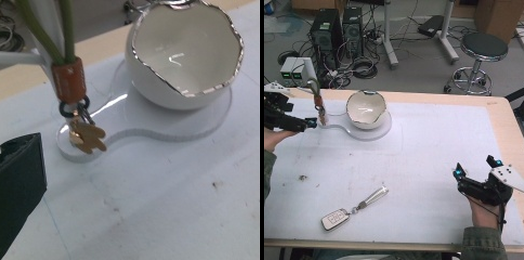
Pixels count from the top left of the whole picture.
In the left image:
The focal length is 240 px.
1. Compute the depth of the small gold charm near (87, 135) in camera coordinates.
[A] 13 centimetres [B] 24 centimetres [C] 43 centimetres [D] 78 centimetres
B
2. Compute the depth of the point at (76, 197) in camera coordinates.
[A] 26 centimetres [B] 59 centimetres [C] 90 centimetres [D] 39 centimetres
A
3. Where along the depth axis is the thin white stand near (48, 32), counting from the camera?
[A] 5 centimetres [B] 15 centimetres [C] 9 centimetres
B
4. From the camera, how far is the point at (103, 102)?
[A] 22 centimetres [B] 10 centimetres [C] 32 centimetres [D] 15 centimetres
C
